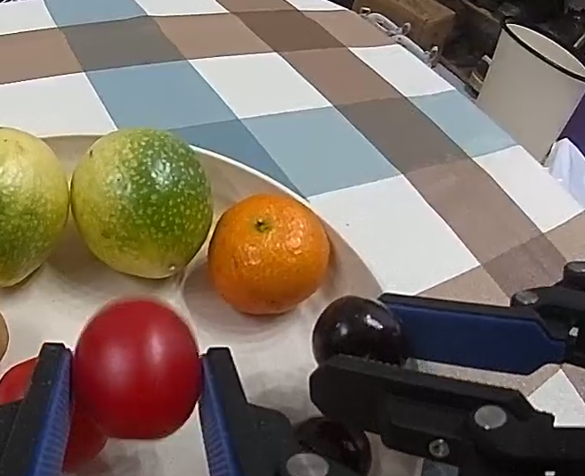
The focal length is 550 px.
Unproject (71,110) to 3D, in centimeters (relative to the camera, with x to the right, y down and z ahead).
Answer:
(-13.3, -7.9, 30.9)

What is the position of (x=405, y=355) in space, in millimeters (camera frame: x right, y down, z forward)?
(37, 36, 169)

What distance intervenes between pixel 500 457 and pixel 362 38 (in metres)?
0.451

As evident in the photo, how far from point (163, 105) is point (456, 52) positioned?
5.505 ft

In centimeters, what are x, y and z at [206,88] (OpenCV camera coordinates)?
(-5.7, -10.2, 36.2)

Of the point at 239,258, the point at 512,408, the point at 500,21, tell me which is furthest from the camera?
the point at 500,21

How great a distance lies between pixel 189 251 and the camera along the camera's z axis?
21.3cm

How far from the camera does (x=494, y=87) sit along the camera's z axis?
4.634 ft

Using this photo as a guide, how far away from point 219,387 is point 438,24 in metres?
1.746

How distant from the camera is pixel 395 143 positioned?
1.241ft

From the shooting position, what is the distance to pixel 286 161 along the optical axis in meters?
0.327

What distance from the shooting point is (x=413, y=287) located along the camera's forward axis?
0.284 meters

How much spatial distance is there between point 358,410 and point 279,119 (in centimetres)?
24.6

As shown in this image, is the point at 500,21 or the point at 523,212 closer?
the point at 523,212

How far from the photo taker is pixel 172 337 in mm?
126

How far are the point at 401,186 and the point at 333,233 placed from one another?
4.47 inches

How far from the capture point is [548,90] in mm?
1294

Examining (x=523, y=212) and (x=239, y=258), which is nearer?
(x=239, y=258)

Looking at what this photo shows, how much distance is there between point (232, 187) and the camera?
25.8cm

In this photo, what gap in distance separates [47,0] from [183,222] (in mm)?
327

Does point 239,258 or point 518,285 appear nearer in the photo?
point 239,258

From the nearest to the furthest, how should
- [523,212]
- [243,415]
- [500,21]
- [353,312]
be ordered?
1. [243,415]
2. [353,312]
3. [523,212]
4. [500,21]

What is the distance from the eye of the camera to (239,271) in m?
0.212
